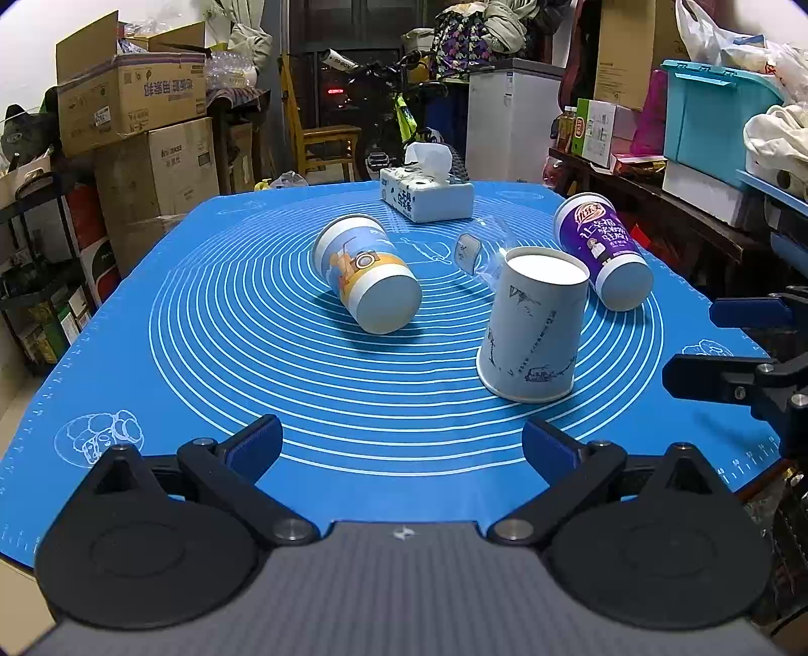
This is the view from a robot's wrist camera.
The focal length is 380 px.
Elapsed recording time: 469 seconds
Prompt: How much is the width of the blue-and-orange cup at pixel [365, 280]?
Response: Approximately 5.2 cm.

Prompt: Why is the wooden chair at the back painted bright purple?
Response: It isn't purple; it's yellowish-brown.

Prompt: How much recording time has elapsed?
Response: The elapsed recording time is 469 seconds.

Prompt: Tell me which of the tissue box at pixel [430, 194] and the blue mat at pixel [252, 353] sits nearer to the lens.
Response: The blue mat.

Prompt: Distance between the blue-and-orange cup at pixel [365, 280] and the blue mat at pixel [252, 353] please
Response: Approximately 9.5 cm.

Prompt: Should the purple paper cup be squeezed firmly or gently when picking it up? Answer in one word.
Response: Gently

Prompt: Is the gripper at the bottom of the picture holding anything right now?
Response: No, its jaws are open and nothing is between them.

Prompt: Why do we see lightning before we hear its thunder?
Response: Light travels much faster than sound, so the flash reaches us first.

